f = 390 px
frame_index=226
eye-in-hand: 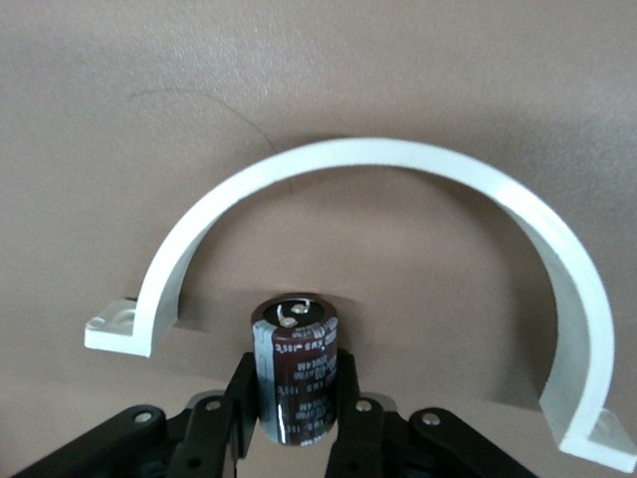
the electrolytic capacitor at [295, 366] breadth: 2.8 cm
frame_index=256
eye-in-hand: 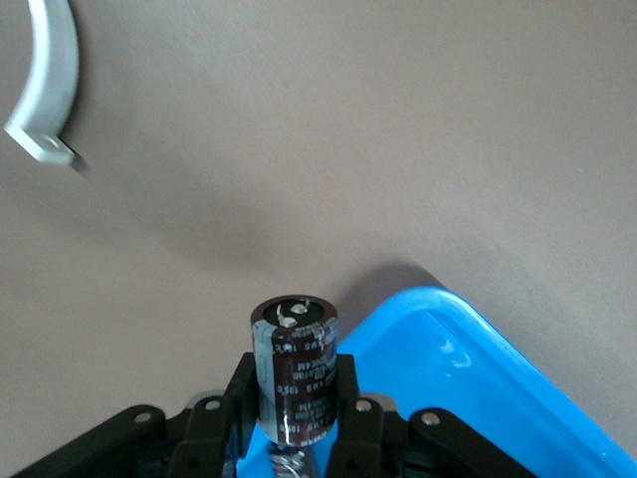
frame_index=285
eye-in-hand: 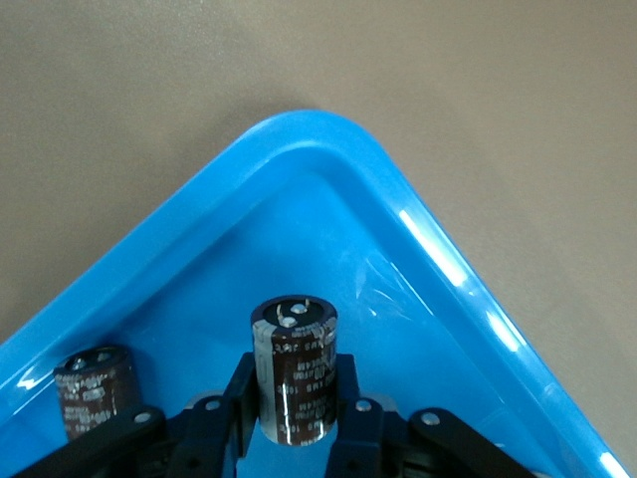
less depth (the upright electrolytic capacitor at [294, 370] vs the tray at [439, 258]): the upright electrolytic capacitor
